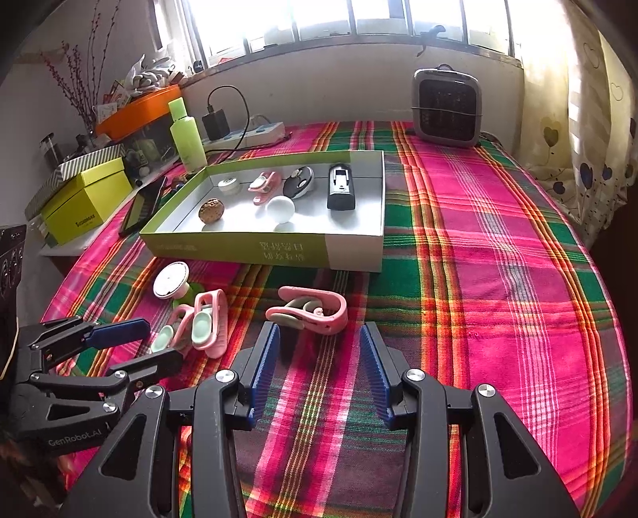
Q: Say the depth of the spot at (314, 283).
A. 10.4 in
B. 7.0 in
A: B
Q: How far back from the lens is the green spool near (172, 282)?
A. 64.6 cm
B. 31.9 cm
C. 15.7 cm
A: C
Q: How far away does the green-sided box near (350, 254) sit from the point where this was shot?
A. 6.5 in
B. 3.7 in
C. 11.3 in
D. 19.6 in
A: A
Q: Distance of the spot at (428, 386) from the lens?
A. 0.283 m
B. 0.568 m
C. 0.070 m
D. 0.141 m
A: C
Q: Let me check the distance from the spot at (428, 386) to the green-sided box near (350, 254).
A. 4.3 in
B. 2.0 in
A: A
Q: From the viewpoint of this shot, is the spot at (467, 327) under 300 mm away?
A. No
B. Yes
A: B
